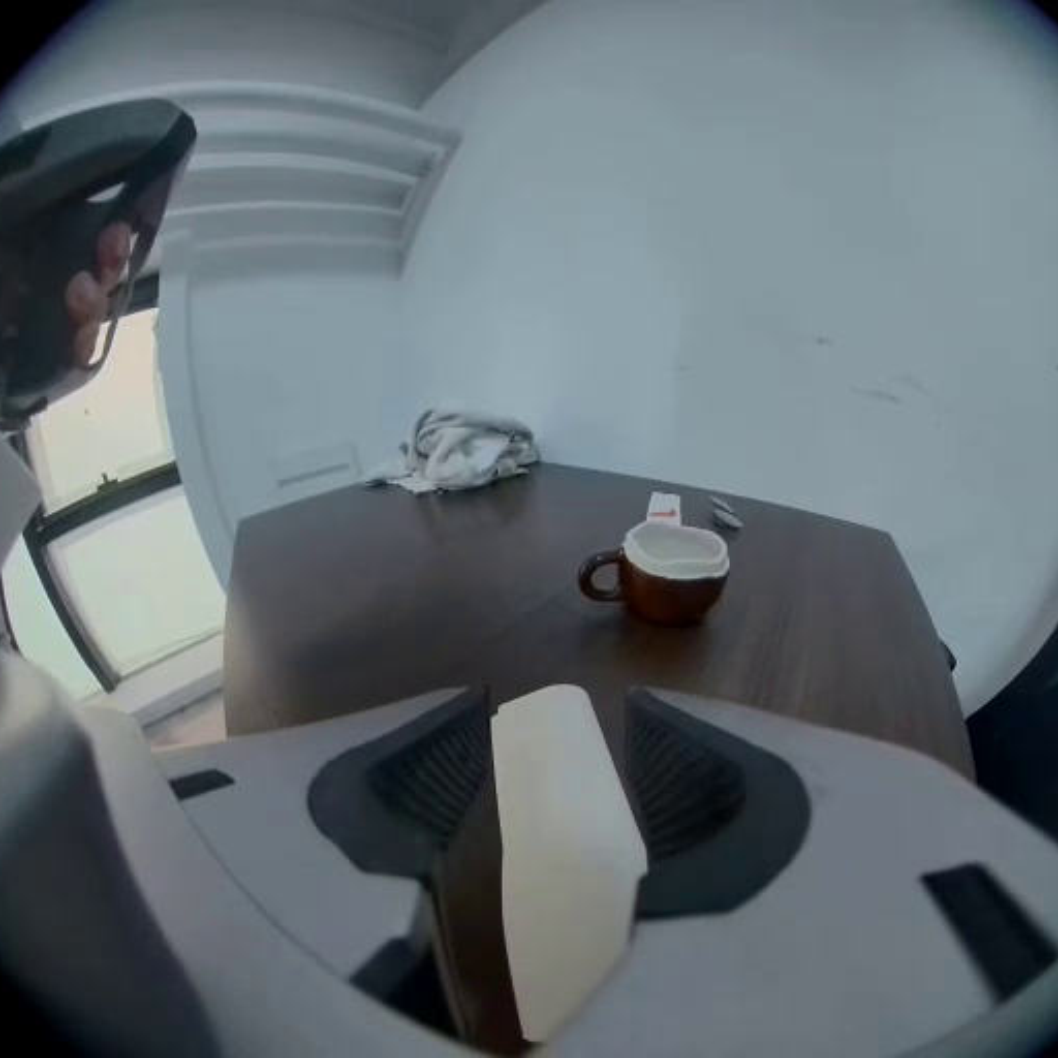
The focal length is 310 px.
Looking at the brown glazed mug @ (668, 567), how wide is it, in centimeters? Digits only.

12.4

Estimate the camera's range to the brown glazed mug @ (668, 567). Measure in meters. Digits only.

0.256

